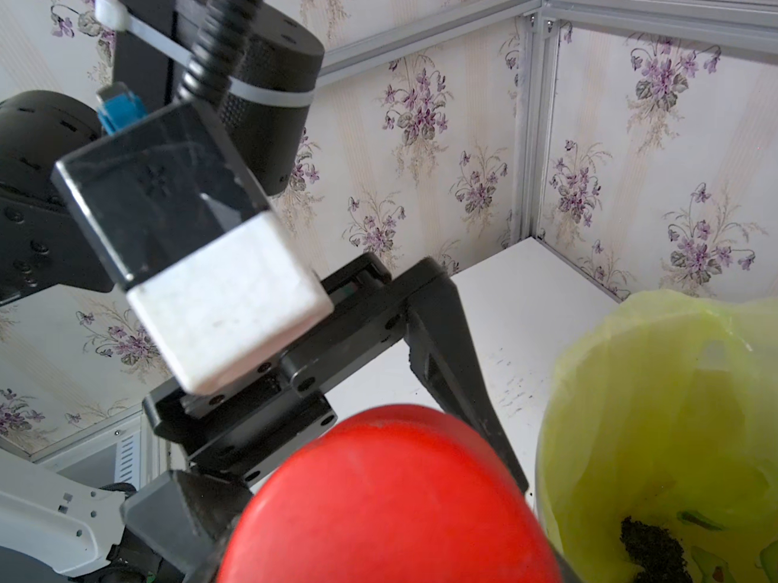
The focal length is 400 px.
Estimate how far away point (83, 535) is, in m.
0.368
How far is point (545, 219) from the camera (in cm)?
79.9
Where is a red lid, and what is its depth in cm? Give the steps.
Pixel: (390, 572)
Edges: (229, 544), (547, 544)
Size in pixels = 547 − 229 = 318 px
Actual size ≈ 5.9 cm
Distance from the camera = focal length × actual size / size in pixels = 400 × 5.9 / 318 = 7.4 cm
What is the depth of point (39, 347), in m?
0.595
